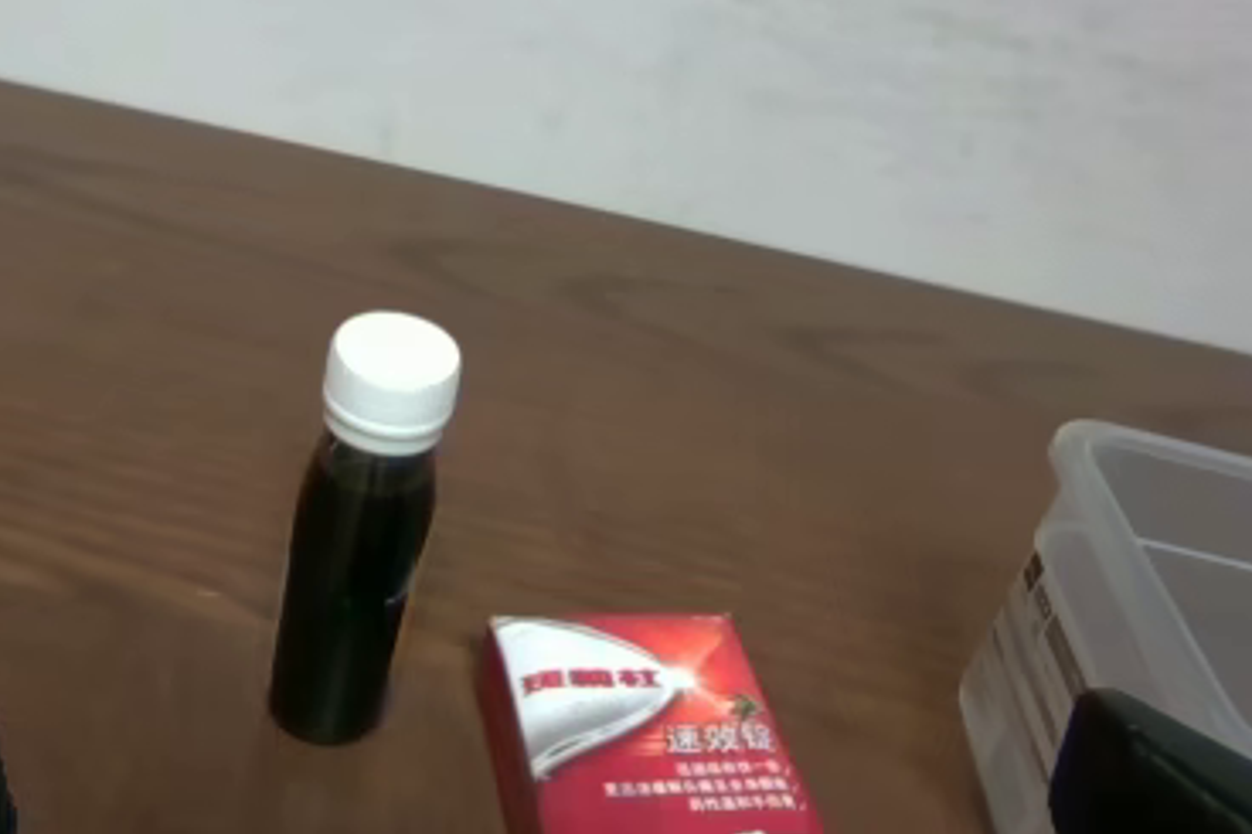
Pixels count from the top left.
If this photo were turned upside down, which would then appear lower in it: the bottle at (x=365, y=515) or the white cap at (x=396, y=355)?

the white cap

Splitting the image down the middle, would the left piece hold less or more of the white cap at (x=396, y=355) than the right piece?

more

If this photo were printed mirror-reversed across a two-page spread, which page would the white cap at (x=396, y=355) be on, right or left?

right

